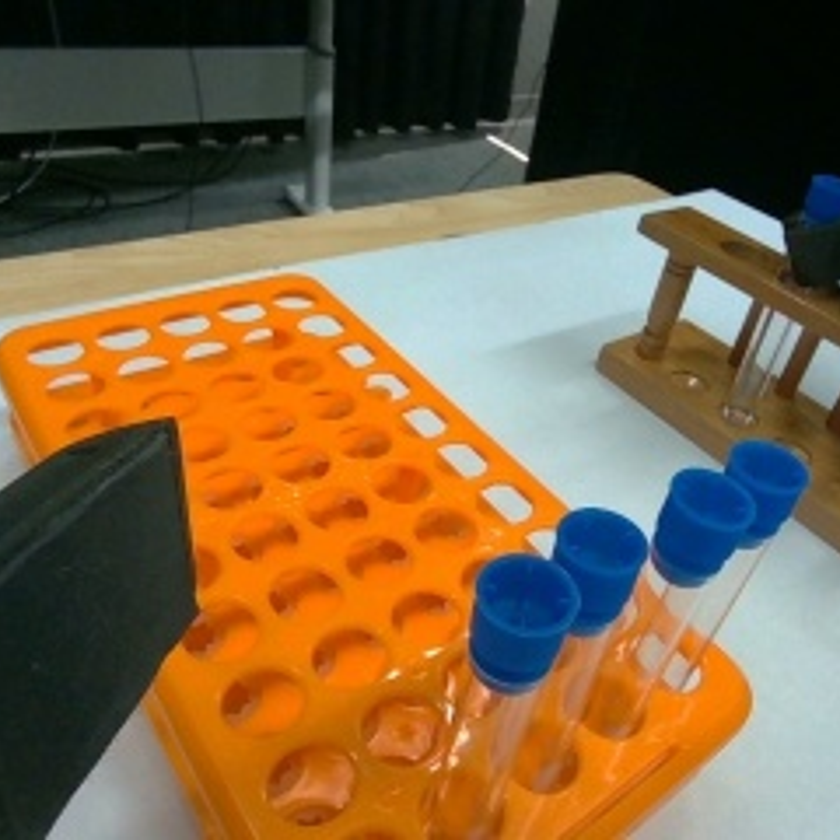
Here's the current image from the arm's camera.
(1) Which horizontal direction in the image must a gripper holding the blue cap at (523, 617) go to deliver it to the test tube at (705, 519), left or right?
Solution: Right
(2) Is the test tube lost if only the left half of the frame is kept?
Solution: Yes
